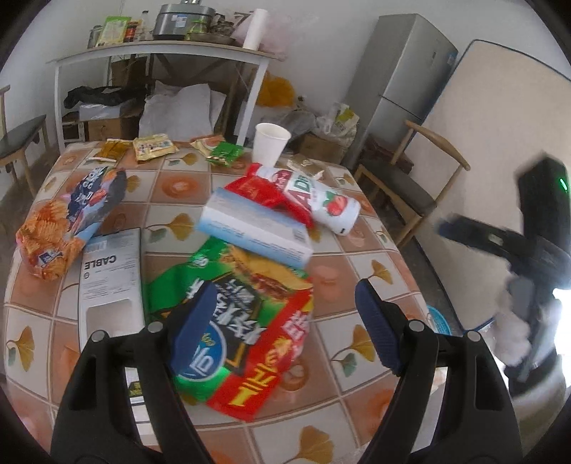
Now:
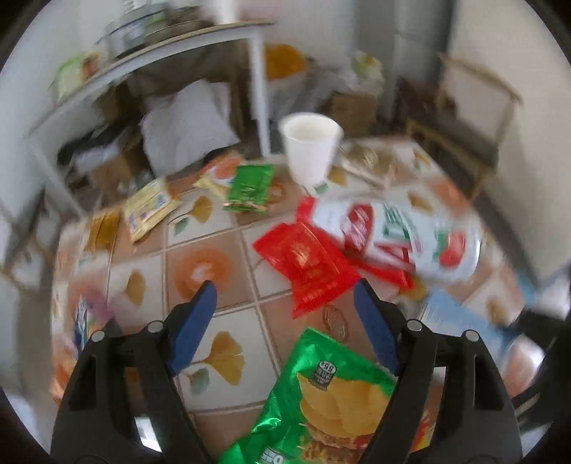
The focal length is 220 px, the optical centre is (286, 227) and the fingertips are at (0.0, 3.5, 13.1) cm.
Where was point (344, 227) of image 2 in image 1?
[273, 178]
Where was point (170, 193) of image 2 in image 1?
[173, 143]
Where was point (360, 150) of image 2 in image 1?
[302, 157]
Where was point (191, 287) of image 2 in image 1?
[172, 191]
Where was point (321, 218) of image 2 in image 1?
[261, 173]
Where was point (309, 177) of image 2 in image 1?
[263, 161]
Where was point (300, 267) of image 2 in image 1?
[243, 193]
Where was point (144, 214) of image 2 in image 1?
[152, 147]
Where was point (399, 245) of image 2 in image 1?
[302, 193]
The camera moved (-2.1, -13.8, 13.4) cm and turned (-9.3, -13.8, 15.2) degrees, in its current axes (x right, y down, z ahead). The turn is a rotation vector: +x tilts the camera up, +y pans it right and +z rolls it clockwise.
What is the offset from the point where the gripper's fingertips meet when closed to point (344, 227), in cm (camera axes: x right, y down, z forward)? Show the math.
Match in image 1: (273, 178)
Lens distortion: small
Without the rotation = (273, 178) rotated by (9.3, 13.8, -15.2) degrees = (308, 137)
Shift in y = 137 - 227 = -90 px
Pixels from centre = 137 - 227 = -90 px
Depth = (focal length * move down - pixels from centre * move ahead) / shift = (220 * (-13.8) - (-90) * 13.4) / (-90) = (-3036 - (-1206)) / (-90) = -1830 / (-90) = 20.3 cm
Right of the camera ~ 5.5 cm
Down from the camera ~ 0.1 cm
Offset = (right, down, depth) - fingertips = (5.5, 0.1, 20.3) - (0.0, 3.5, 13.1) = (5.5, -3.4, 7.2) cm
Would closing now pinch that exact spot? no
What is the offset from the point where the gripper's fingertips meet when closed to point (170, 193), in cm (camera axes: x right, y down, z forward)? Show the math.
Match in image 1: (173, 143)
Lens distortion: too large to triangulate
Depth ~ 28.8 cm
Right of the camera ~ -17.1 cm
Down from the camera ~ -4.9 cm
Offset = (right, down, depth) - fingertips = (-17.1, -4.9, 28.8) - (0.0, 3.5, 13.1) = (-17.1, -8.4, 15.7) cm
Would closing now pinch that exact spot? no
